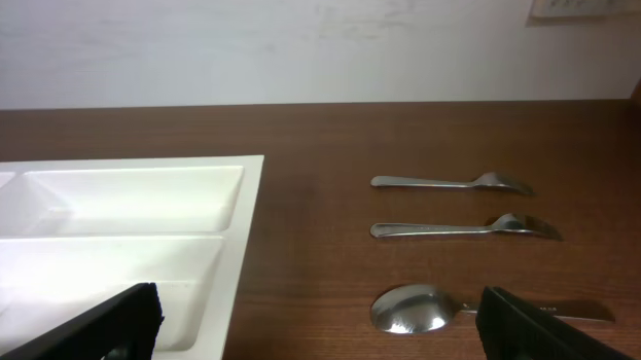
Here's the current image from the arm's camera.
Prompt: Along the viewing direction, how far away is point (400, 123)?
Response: ~21.1 in

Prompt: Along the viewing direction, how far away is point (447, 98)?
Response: ~24.1 in

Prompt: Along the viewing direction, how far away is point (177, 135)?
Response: ~20.4 in

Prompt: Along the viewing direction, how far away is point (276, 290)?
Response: ~11.3 in

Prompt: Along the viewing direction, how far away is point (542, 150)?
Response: ~18.3 in

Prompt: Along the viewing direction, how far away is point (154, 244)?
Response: ~10.7 in

